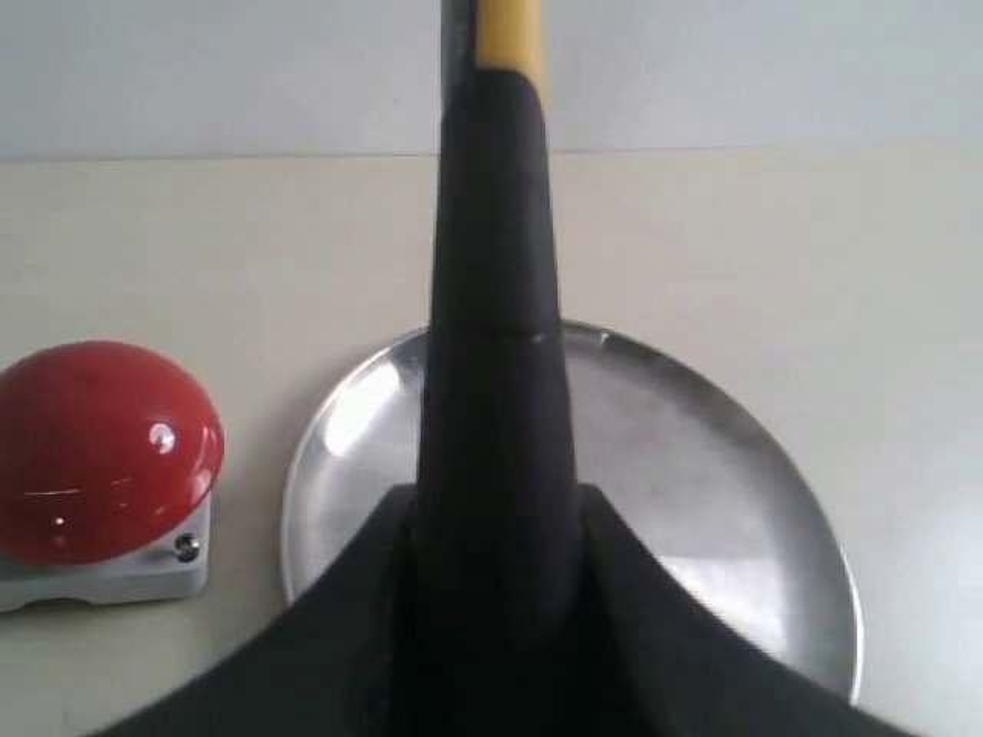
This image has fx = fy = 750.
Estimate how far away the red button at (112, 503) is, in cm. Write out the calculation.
True span ≈ 9.8 cm
Endpoints: (112, 341), (112, 604)
Span in pixels = 604 - 341 = 263 px
Distance = focal length × true span / span in pixels = 750 × 9.8 / 263 = 27.9 cm
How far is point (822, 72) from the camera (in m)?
0.641
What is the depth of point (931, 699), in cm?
34.2
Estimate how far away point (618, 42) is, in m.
0.542
